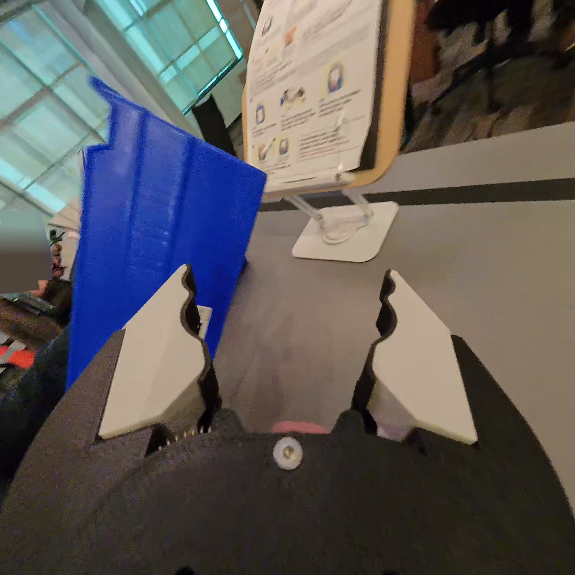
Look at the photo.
Q1. Find the depth of point (x=9, y=45).
a) 3.234 m b) 6.896 m
A1. a)

Q2. Would point (x=531, y=69) be more than 3 m from the camera in this shot?
a) Yes b) No
A2. b)

Q3. the camera and point (x=440, y=340) more than 0.2 m apart?
a) Yes b) No
A3. b)

Q4. Who's closer to the camera, point (x=389, y=390) or point (x=17, y=561)?
a) point (x=17, y=561) b) point (x=389, y=390)
A4. a)

Q5. What's the range from the camera to point (x=195, y=337)?
a) 0.360 m b) 0.134 m c) 0.082 m d) 0.219 m
A5. c)

Q6. what is distance of point (x=419, y=338) to the camera
a) 0.126 m b) 0.295 m c) 0.193 m d) 0.083 m
A6. d)

